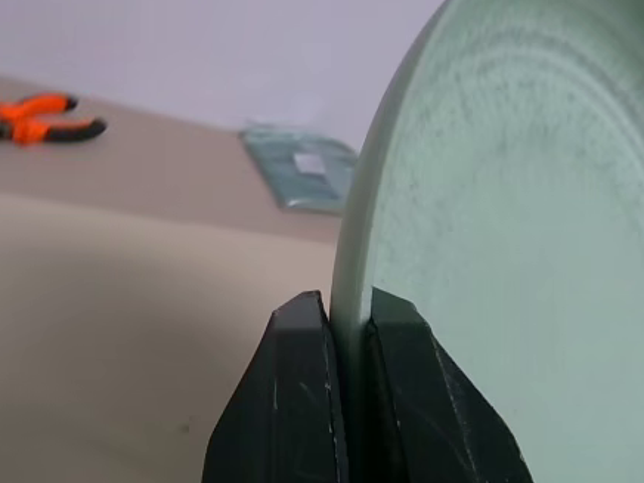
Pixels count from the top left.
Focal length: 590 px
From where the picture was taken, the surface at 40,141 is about 46.4 cm away.
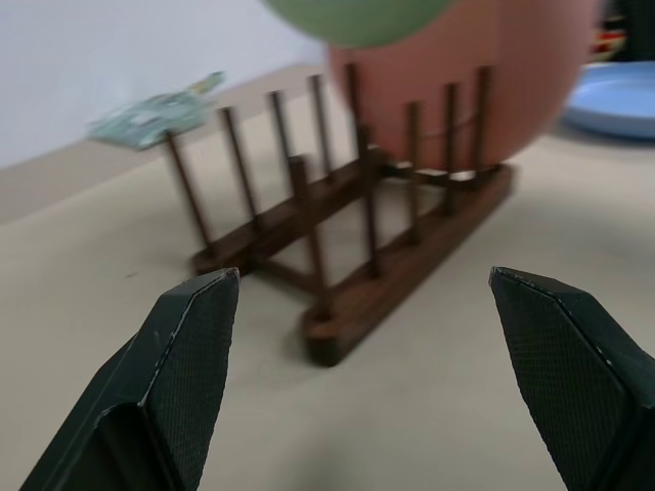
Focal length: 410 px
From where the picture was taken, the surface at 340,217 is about 30.8 cm away.
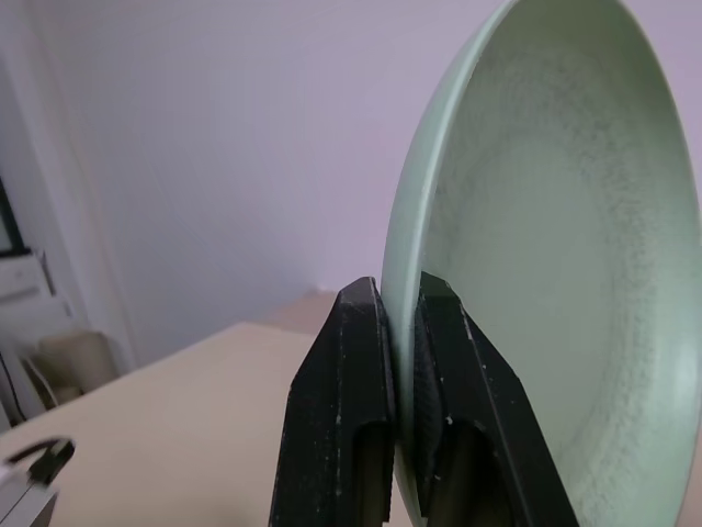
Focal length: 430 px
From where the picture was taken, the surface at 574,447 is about 16.3 cm away.
